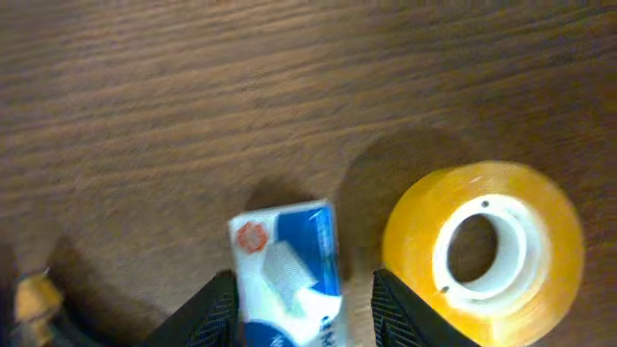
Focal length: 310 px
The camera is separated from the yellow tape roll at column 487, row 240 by 11.1 cm.
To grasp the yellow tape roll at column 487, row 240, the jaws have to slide right.
